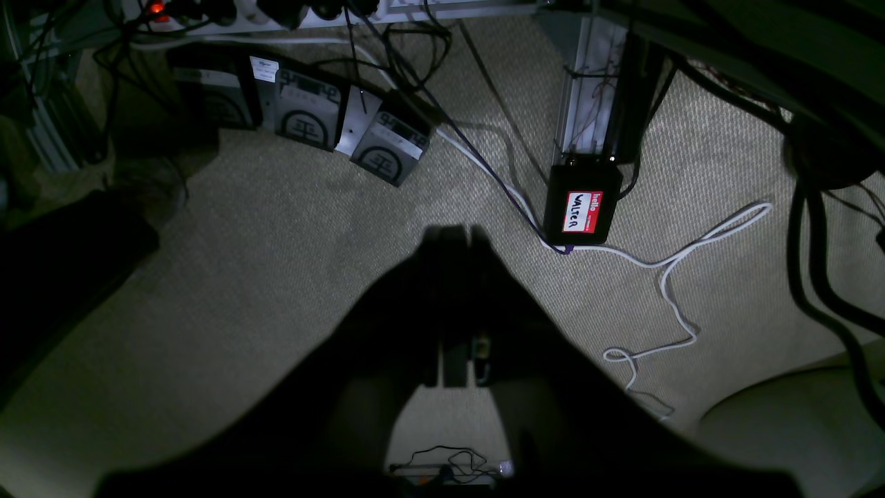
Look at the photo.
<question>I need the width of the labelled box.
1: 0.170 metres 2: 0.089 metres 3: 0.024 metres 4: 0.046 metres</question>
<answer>2</answer>
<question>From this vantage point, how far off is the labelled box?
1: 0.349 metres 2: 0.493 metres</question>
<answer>2</answer>
